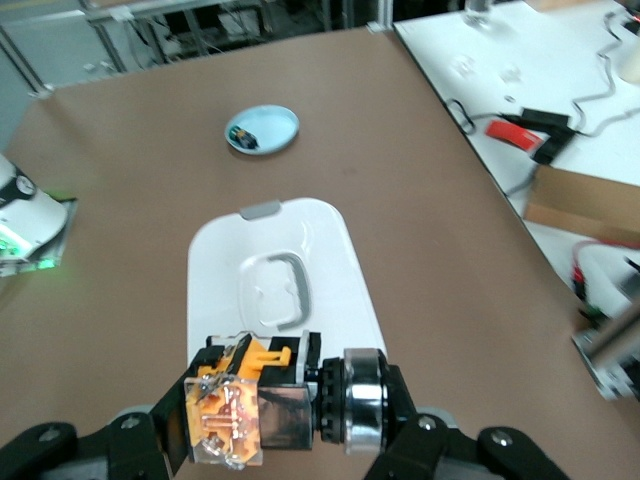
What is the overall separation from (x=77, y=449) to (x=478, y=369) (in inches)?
23.07

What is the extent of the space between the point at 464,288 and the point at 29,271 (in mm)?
860

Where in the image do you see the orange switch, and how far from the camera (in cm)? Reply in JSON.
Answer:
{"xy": [250, 405], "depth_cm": 12.1}

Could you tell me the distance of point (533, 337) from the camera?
607mm

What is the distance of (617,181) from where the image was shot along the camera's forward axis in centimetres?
73.3

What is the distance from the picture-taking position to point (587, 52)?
1099 millimetres

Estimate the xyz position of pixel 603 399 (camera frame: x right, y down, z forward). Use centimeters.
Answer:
(39.7, 22.3, 54.2)

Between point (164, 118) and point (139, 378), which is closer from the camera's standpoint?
point (139, 378)

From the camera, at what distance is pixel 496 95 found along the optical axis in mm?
1018

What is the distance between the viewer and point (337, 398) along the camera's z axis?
0.407 ft

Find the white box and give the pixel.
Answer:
(286, 279)

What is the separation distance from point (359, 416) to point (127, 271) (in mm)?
761

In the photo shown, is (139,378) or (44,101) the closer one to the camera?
(139,378)

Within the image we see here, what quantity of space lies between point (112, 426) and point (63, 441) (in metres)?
0.012

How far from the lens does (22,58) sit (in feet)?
3.544

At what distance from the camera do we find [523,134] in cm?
88.4

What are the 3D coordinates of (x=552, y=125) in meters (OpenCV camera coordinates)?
(0.517, -0.261, 0.863)

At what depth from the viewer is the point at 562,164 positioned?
0.836 m

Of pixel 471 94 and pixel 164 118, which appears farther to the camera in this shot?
pixel 164 118
